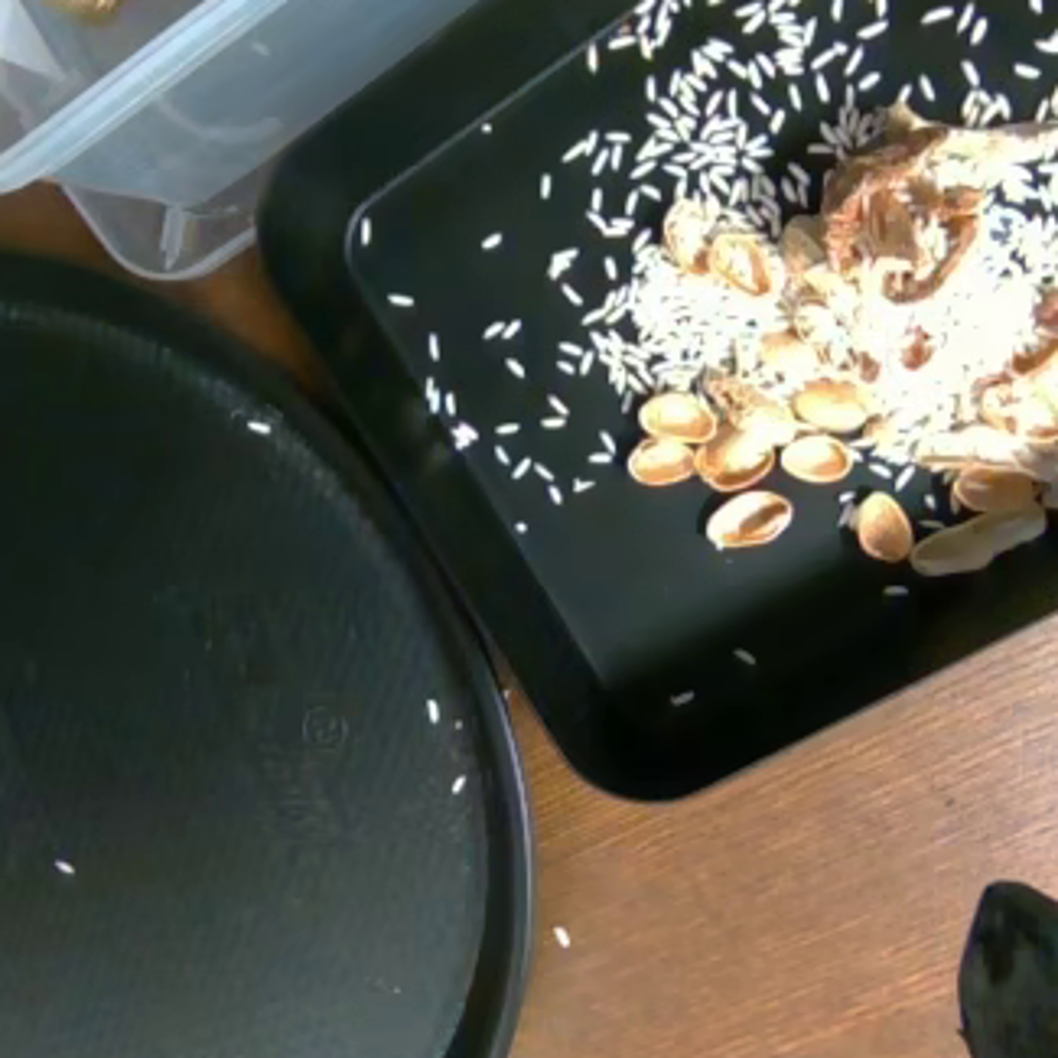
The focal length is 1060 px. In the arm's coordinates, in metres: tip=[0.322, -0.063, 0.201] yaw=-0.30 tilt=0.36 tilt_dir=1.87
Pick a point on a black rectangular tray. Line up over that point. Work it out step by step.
Black rectangular tray: at (629, 616)
Going straight down, the gripper lands at: (614, 573)
Error right in the picture: about 0.005 m
Error up in the picture: about -0.012 m
Picture right, in the arm's axes = (cos(yaw), sin(yaw)) = (cos(-0.30), sin(-0.30)) = (0.955, -0.296)
Picture up, in the arm's axes = (-sin(yaw), cos(yaw)) = (0.296, 0.955)
Move = error right * picture right + error up * picture up = 0.005 * (0.955, -0.296) + (-0.012) * (0.296, 0.955) = (0.001, -0.013) m
New position = tip + move = (0.322, -0.063) + (0.001, -0.013) = (0.323, -0.076) m
Distance to move = sqrt(0.001^2 + (-0.013)^2) = 0.013 m
Lined up before moving (within 0.02 m)? 0.013 < 0.02, so yes
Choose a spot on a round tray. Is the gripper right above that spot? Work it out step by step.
Round tray: at (115, 655)
Going straight down, the gripper lands at: (614, 573)
Error right in the picture: about -0.154 m
Error up in the picture: about -0.032 m
Picture right, in the arm's axes = (cos(yaw), sin(yaw)) = (cos(-0.30), sin(-0.30)) = (0.955, -0.296)
Picture up, in the arm's axes = (-sin(yaw), cos(yaw)) = (0.296, 0.955)
Move = error right * picture right + error up * picture up = -0.154 * (0.955, -0.296) + (-0.032) * (0.296, 0.955) = (-0.157, 0.015) m
New position = tip + move = (0.322, -0.063) + (-0.157, 0.015) = (0.165, -0.048) m
Distance to move = sqrt((-0.157)^2 + 0.015^2) = 0.158 m
Lined up (within 0.02 m)? 0.158 >= 0.02, so no
